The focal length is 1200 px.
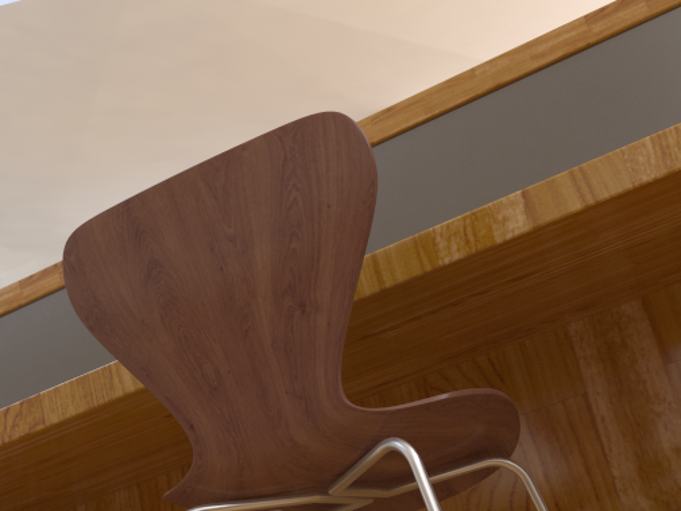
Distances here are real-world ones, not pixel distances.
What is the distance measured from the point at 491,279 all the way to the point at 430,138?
1.86 feet

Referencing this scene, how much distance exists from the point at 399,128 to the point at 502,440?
75 cm

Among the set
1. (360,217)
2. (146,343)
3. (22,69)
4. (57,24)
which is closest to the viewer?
(360,217)

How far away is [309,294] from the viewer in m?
1.19

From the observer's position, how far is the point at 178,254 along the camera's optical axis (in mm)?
1252

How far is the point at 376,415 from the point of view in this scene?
45.6 inches

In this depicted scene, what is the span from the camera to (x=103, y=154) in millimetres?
8656

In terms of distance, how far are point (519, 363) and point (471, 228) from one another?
1.55 feet

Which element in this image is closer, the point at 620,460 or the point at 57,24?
the point at 620,460

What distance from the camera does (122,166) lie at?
8962 millimetres

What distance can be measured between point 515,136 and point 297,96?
588cm

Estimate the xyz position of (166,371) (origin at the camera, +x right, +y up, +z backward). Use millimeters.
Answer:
(-181, -121, -1259)

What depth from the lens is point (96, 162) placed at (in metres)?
8.83

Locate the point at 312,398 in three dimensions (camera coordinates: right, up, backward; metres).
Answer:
(-0.03, -0.14, -1.18)

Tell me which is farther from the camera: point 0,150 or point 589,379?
point 0,150

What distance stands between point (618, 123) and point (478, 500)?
0.61 m

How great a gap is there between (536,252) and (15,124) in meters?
7.08

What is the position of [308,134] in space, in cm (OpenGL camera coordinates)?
(-3, 12, -121)

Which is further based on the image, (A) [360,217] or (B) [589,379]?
(B) [589,379]

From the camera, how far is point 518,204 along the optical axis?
1.31 m

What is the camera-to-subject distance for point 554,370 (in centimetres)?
172

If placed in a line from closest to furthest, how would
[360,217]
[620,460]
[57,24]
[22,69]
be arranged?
[360,217] → [620,460] → [57,24] → [22,69]

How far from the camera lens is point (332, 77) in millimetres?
7386
